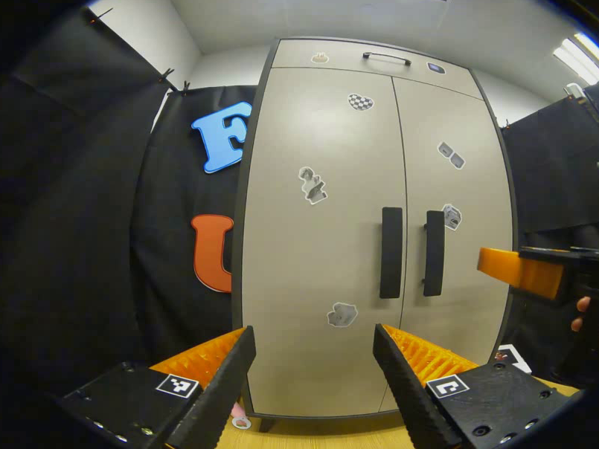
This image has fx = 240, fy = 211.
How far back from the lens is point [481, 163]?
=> 357 millimeters
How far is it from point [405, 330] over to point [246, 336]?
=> 313 millimeters
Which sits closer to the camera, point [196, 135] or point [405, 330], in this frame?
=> point [405, 330]
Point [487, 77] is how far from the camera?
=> 928 millimeters
